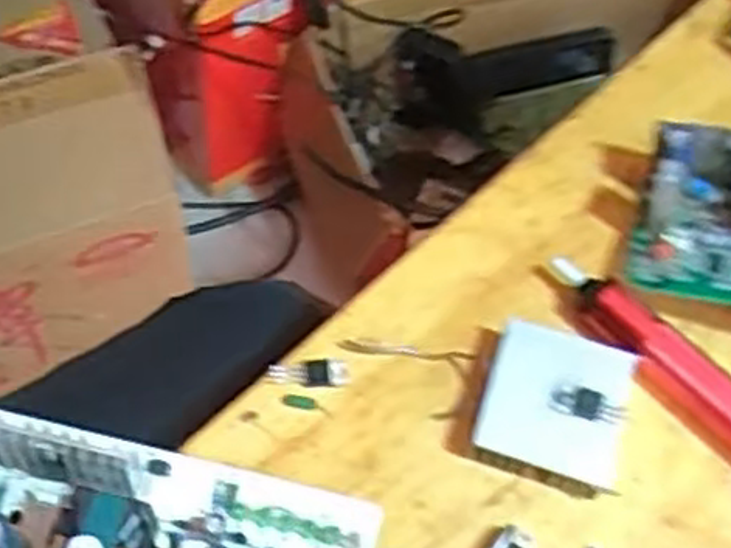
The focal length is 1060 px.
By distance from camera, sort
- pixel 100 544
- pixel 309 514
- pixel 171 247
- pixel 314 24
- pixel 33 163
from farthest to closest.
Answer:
pixel 314 24 → pixel 171 247 → pixel 33 163 → pixel 309 514 → pixel 100 544

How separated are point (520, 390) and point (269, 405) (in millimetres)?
91

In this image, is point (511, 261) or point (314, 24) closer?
point (511, 261)

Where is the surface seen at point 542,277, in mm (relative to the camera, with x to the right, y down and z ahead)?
(70, 1, 425)

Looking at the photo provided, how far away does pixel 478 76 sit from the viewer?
1048 mm

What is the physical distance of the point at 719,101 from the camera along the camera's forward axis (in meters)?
0.47

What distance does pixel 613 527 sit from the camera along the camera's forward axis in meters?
0.38

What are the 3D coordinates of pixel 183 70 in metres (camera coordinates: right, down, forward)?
(-0.189, -0.210, 1.094)

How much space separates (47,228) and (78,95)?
10.1 cm

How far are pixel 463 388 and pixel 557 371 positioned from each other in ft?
0.12

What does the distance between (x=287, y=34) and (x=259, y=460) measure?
0.63 meters

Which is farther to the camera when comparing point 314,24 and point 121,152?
point 314,24

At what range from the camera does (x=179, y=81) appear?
1107 mm

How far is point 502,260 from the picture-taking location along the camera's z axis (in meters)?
0.43

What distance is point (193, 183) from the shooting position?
1066 mm

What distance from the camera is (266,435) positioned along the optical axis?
383mm

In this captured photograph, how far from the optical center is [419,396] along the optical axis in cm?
39.4

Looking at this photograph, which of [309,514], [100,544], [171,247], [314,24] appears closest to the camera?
[100,544]

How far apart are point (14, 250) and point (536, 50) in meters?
0.57

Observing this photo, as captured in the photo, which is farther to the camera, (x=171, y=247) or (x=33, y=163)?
(x=171, y=247)

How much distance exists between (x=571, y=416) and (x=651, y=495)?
43 mm

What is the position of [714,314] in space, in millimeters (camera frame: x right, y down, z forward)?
(133, 16, 415)

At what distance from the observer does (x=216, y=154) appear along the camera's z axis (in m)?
1.06
